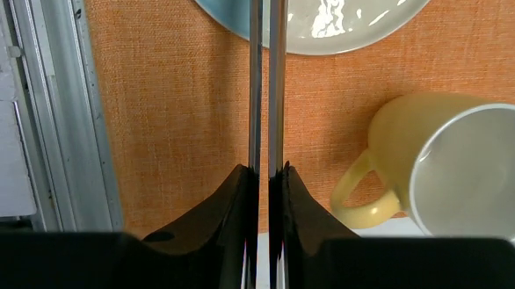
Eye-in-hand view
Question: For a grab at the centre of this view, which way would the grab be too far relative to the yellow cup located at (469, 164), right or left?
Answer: Left.

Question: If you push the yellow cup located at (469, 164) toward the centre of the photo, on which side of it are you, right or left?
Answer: Right.

